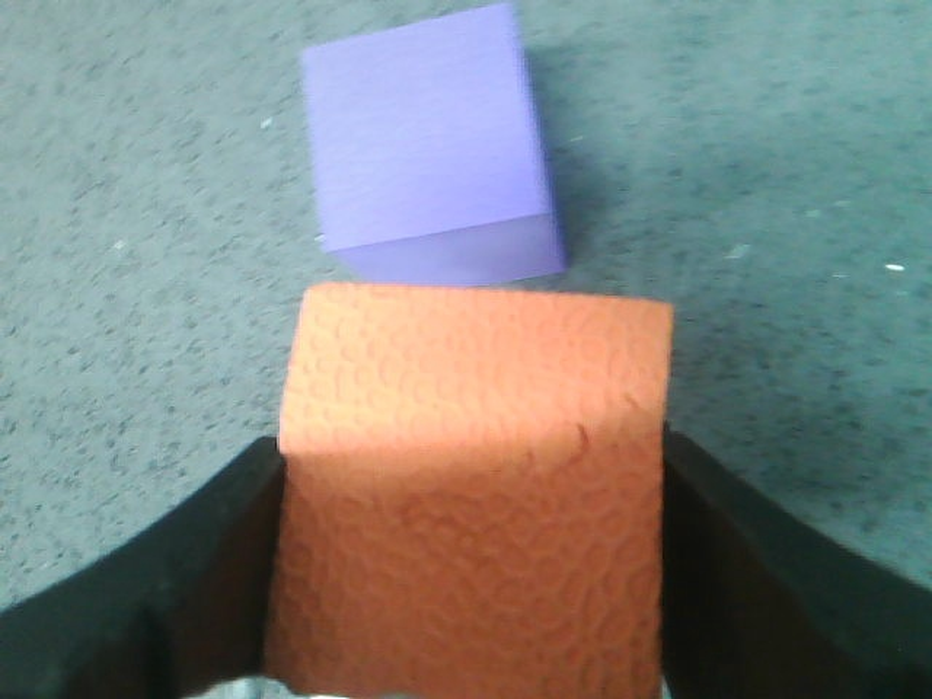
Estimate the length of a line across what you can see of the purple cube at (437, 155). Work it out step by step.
True size ≈ 6.2 cm
Opposite edges: (315, 180), (539, 135)
Size in the image = √((539 - 315)² + (180 - 135)²) = 228 px
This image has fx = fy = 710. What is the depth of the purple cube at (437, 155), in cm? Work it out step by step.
Depth = focal length · true size / size in the image = 710 · 6.2 / 228 = 19.3 cm
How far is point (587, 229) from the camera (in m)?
0.237
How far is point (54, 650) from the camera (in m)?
0.063
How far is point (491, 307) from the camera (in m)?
0.109
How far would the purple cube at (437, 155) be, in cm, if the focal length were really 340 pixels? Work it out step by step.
Depth = focal length · true size / size in the image = 340 · 6.2 / 228 = 9.2 cm
